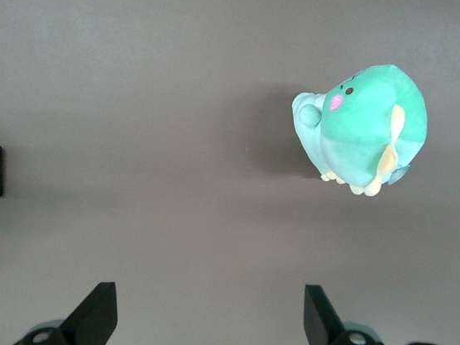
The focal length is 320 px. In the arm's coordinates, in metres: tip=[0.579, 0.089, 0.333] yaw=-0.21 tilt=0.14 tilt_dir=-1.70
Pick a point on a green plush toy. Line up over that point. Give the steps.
Green plush toy: at (365, 128)
Where the gripper would land: (222, 160)
Gap right in the picture ≈ 0.140 m
Gap up in the picture ≈ 0.065 m
Picture right, in the arm's axes = (cos(yaw), sin(yaw)) = (cos(-0.21), sin(-0.21)) = (0.978, -0.208)
Picture up, in the arm's axes = (-sin(yaw), cos(yaw)) = (0.208, 0.978)
Move = gap right * picture right + gap up * picture up = 0.140 * (0.978, -0.208) + 0.065 * (0.208, 0.978) = (0.150, 0.034) m
New position = tip + move = (0.579, 0.089) + (0.150, 0.034) = (0.729, 0.123) m
Length of the move = sqrt(0.150^2 + 0.034^2) = 0.154 m
Lined up to begin with (within 0.02 m)? 0.154 >= 0.02, so no
